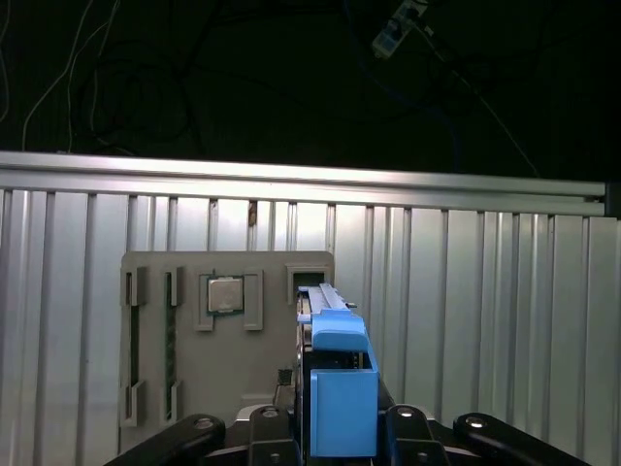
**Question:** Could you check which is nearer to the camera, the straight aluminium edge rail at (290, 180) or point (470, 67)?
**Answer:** straight aluminium edge rail at (290, 180)

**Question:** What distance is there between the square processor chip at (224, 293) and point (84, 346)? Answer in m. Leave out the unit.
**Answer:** 0.149

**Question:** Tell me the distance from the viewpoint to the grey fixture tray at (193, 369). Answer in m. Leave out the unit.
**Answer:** 0.373

